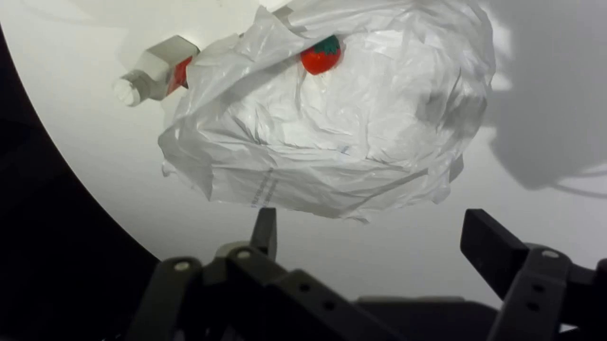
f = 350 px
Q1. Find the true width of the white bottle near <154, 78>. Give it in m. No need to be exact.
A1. I'd put it at 0.05 m.

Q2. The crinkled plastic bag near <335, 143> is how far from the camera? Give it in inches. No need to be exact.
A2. Its depth is about 18 in.

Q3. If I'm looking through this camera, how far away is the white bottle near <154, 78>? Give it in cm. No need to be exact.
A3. About 38 cm from the camera.

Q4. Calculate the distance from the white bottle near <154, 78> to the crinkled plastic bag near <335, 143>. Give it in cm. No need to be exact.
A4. Straight line: 23 cm.

